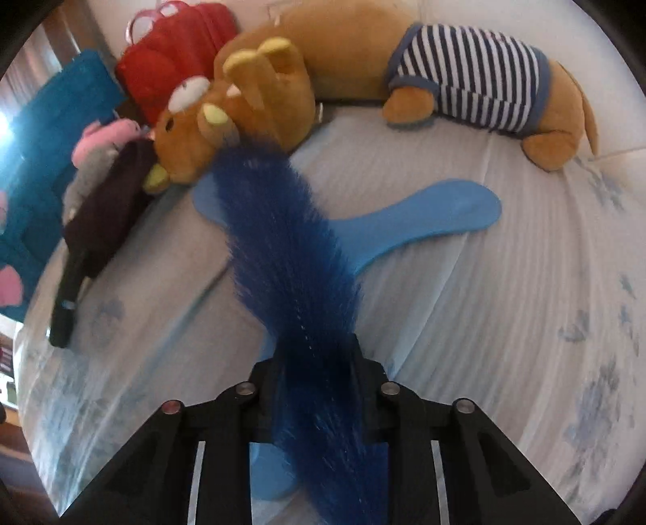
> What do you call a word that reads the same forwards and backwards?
A palindrome
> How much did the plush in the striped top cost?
The photo can't tell me what it cost.
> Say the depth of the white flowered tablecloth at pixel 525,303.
around 0.12 meters
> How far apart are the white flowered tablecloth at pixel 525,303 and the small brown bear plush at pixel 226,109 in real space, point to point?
around 0.26 meters
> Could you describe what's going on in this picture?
A black gripper reaches over a pale, flower-patterned fabric surface, with a fluffy dark blue object between its jaws and a light blue object with a rounded end just beneath it. Behind them are brown plush toys, one in a striped top, along with a red bag and a dark object with a black handle. Something bright blue is at the left edge.
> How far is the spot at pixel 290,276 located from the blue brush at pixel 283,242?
around 0.02 meters
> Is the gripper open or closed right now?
Its black jaws are partly open, with the fluffy dark blue object between them.
